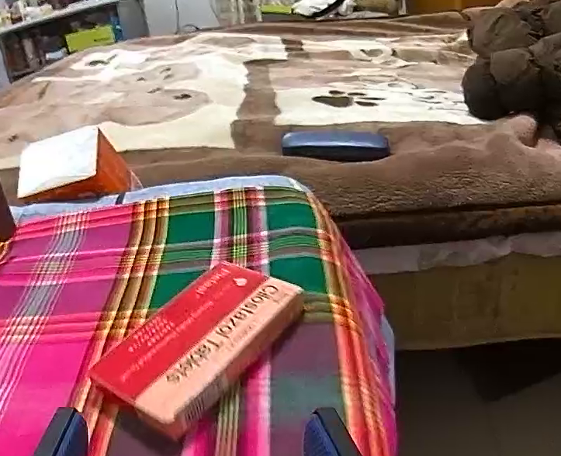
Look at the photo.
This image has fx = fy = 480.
Input: Camera-to-point (84, 109) range? Roughly is fine. Answer in a sentence.
Output: The distance from the camera to point (84, 109) is 0.91 m.
Input: Where along the depth axis is the red box @ (202, 349), counting from the camera? Roughly is fine. Answer in a sentence.
Output: From where the picture was taken, the red box @ (202, 349) is about 0.22 m away.
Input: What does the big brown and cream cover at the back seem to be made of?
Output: Soft, plush fabric
Input: I want to know how far point (228, 195) is from the camera. Roughly is fine. Answer in a sentence.
Output: The z-distance from the camera to point (228, 195) is 0.37 m.
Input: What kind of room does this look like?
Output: A bedroom
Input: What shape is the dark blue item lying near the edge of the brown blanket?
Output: Long with rounded ends
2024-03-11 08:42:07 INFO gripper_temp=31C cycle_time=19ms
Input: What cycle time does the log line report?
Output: The log line reports a cycle time of 19 ms.
Input: closest to cam between point (309, 412) and the bed @ (280, 128)? Answer in a sentence.
Output: Looking at point (309, 412) and the bed @ (280, 128), what sits nearer the lens is point (309, 412).
